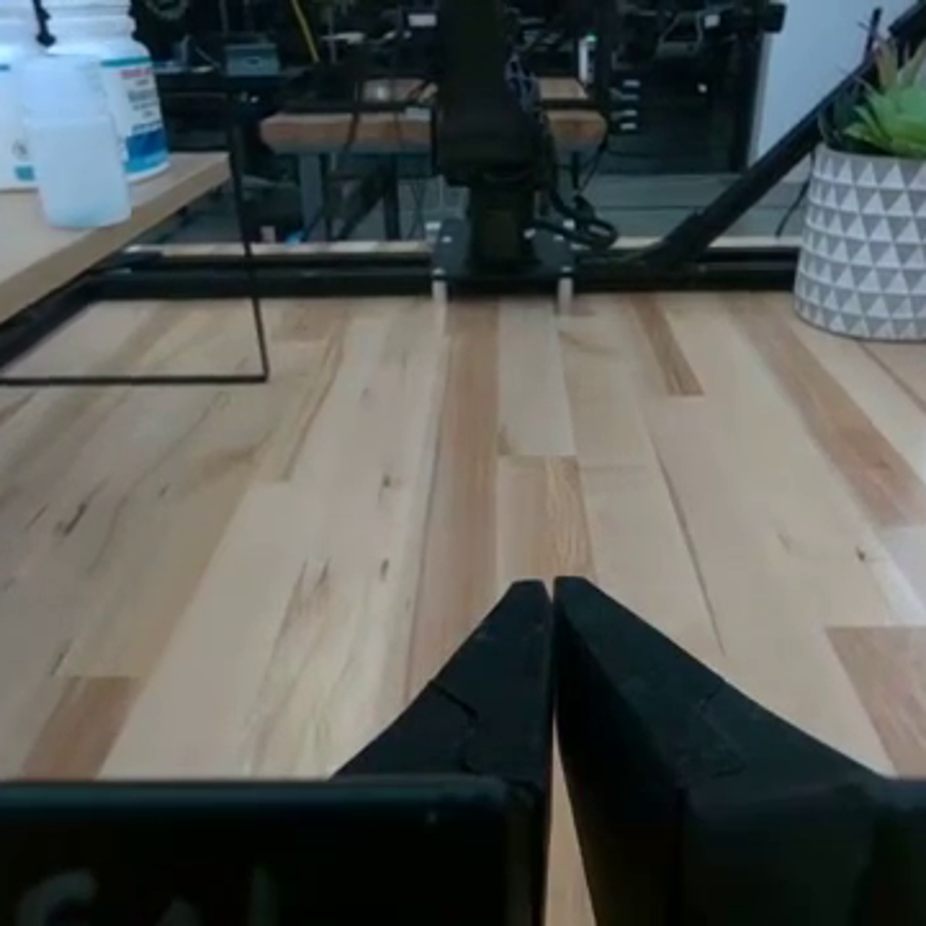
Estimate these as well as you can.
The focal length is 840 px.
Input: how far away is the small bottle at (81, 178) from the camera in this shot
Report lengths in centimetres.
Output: Somewhere near 33.0cm.
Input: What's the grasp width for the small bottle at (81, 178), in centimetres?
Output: 3.1cm or so.
